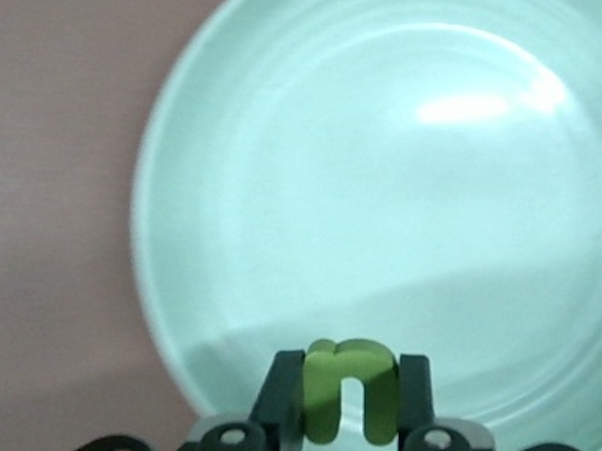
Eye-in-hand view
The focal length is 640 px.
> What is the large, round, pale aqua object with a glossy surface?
A plate
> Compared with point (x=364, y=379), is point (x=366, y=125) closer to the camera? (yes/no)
No
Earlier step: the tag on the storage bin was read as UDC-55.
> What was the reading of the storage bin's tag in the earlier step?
The storage bin's tag was read as UDC-55.
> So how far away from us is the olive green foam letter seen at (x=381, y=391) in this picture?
Approximately 14.5 cm
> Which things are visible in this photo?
The photo shows a plate, a green letter-shaped piece and a dark gripper above a brownish surface.
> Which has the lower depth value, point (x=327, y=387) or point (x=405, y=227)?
Point (x=327, y=387)
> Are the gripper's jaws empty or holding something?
The gripper's jaws are holding something between them.
